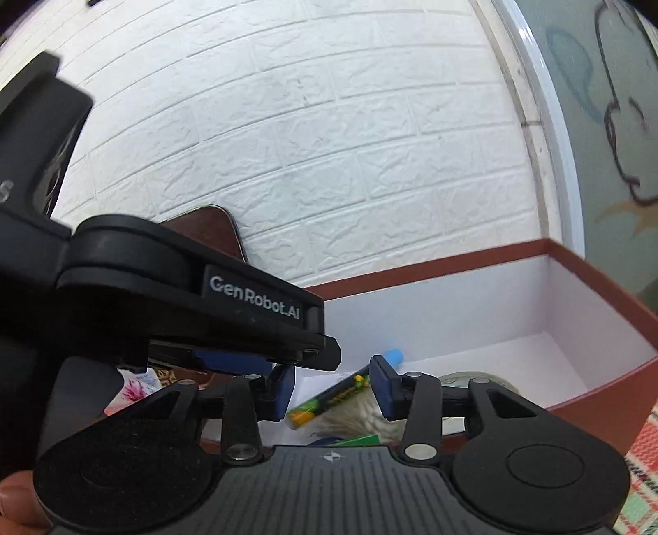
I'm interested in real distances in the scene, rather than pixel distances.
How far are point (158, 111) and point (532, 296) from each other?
54.6cm

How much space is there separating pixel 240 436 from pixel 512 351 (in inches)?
11.94

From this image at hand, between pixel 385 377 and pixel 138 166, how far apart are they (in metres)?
0.456

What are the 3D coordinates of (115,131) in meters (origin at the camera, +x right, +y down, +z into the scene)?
(-0.346, -0.249, 0.340)

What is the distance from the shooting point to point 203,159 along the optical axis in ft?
1.223

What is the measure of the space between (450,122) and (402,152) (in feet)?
0.321

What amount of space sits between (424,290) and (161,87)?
470mm

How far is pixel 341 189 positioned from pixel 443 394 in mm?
359

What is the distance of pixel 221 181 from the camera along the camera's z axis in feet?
1.260

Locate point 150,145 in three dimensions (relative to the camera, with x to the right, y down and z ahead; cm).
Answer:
(-27.5, -21.3, 35.6)

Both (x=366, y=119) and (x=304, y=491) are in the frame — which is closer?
(x=304, y=491)

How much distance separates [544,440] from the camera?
51 mm

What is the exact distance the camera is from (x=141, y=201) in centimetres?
37.6

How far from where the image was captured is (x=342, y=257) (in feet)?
1.407

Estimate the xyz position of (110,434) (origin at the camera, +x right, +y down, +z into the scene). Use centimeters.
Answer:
(-5.3, 3.4, 5.1)

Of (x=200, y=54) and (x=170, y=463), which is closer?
(x=170, y=463)

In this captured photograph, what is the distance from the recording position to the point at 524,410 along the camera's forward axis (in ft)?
0.223

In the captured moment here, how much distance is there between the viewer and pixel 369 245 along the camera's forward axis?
1.405ft

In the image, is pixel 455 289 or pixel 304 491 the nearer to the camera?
pixel 304 491

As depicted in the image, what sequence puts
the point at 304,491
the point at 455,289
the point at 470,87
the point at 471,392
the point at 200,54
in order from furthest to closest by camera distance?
1. the point at 470,87
2. the point at 200,54
3. the point at 455,289
4. the point at 471,392
5. the point at 304,491

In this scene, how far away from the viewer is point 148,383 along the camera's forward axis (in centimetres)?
41.3

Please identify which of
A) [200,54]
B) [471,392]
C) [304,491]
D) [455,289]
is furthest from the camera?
[200,54]

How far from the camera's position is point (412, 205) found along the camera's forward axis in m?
0.419
